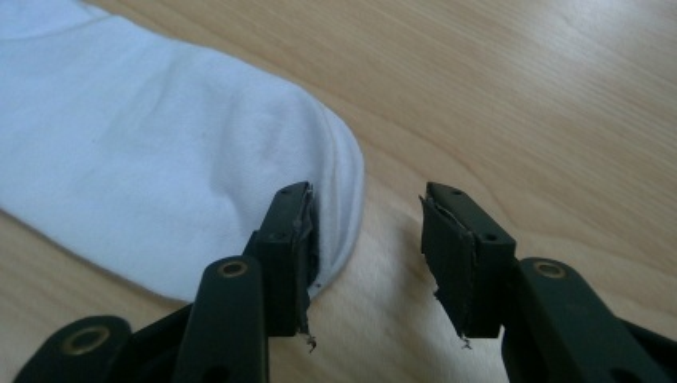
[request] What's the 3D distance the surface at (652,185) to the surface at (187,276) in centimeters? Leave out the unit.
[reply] 16.1
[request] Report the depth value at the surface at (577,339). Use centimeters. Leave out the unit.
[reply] 5.1
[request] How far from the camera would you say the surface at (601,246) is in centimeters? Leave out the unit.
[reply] 11.7
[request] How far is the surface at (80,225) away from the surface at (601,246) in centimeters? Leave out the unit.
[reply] 17.4
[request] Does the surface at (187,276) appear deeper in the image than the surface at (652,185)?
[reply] no
